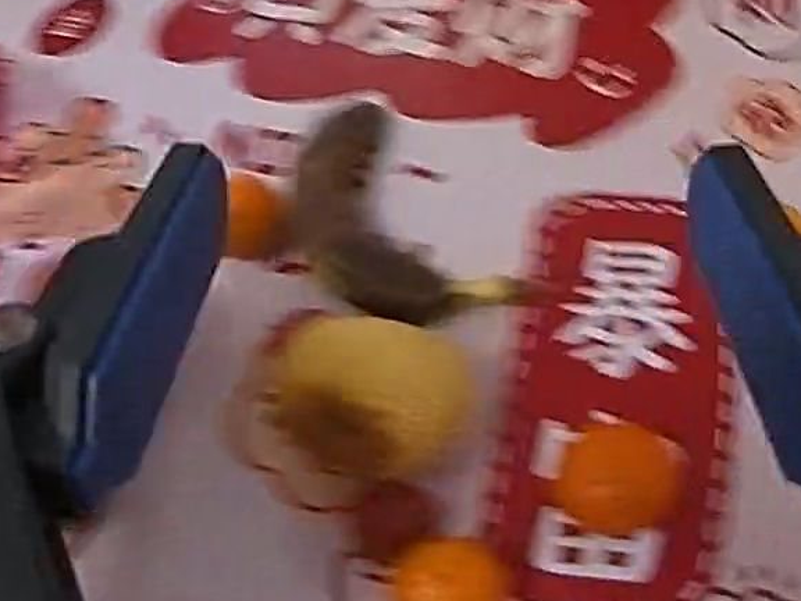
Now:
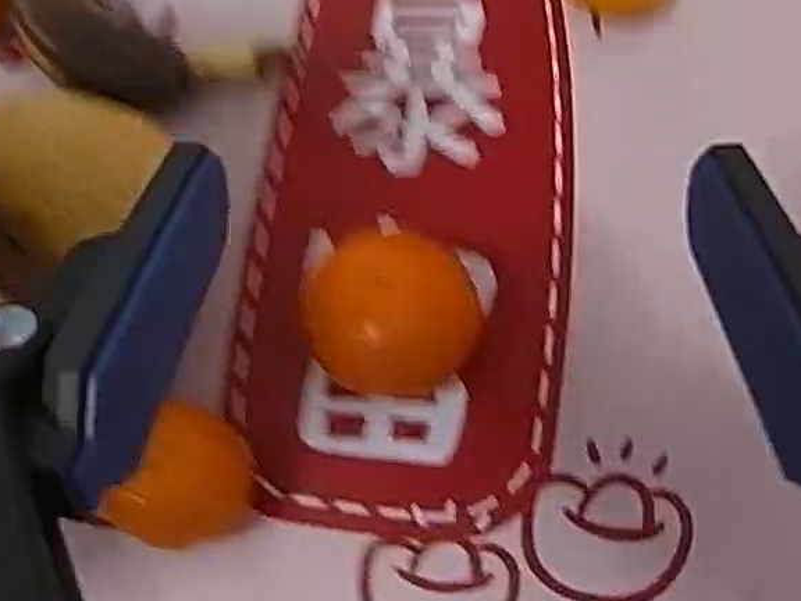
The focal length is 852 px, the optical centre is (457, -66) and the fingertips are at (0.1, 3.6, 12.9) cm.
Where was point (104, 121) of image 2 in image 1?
[387, 332]
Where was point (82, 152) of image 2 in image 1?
[371, 358]
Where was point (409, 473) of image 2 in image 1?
[613, 588]
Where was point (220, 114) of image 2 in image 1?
[471, 326]
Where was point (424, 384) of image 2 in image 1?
[627, 527]
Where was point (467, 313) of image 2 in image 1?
[660, 479]
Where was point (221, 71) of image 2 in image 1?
[472, 295]
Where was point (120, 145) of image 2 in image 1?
[400, 351]
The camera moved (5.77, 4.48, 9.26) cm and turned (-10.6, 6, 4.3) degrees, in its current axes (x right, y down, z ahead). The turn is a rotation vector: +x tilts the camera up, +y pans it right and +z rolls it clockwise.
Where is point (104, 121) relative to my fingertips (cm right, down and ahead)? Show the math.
In image 1: (387, 332)
Lens distortion: too large to triangulate
Depth ≈ 20.1 cm
Right of the camera ≈ -9.0 cm
Down from the camera ≈ 4.8 cm
From the fingertips = (right, down, depth) - fingertips = (-9.0, 4.8, 20.1) - (0.1, 3.6, 12.9) = (-9.1, 1.2, 7.2) cm
If I closed now, would that point be between the fingertips? no
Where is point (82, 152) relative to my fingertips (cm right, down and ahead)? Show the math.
In image 1: (371, 358)
Lens distortion: too large to triangulate
Depth ≈ 19.1 cm
Right of the camera ≈ -9.3 cm
Down from the camera ≈ 5.4 cm
From the fingertips = (right, down, depth) - fingertips = (-9.3, 5.4, 19.1) - (0.1, 3.6, 12.9) = (-9.4, 1.8, 6.2) cm
If I closed now, would that point be between the fingertips? no
